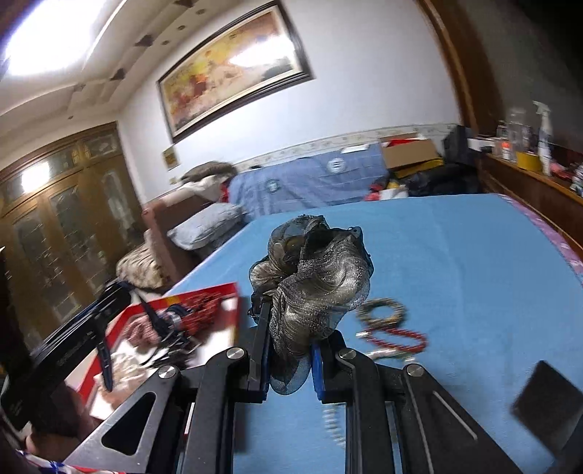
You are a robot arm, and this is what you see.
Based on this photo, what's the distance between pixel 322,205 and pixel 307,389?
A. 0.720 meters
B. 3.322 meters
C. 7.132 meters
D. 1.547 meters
D

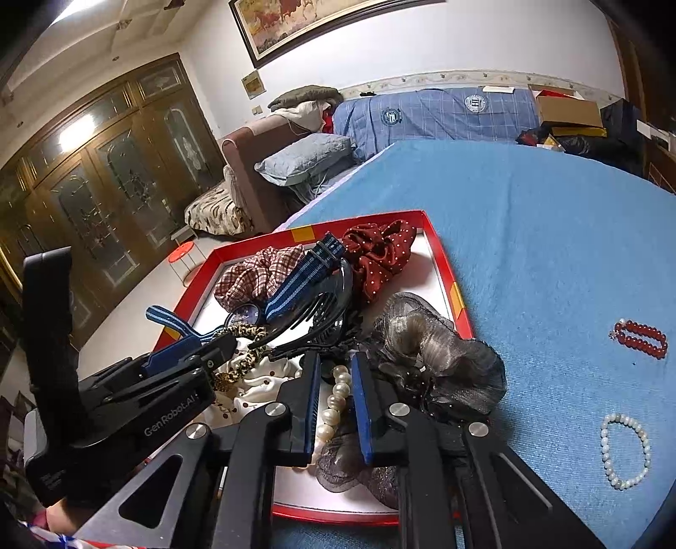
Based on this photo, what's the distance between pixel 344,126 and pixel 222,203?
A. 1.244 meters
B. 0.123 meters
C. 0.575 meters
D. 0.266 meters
A

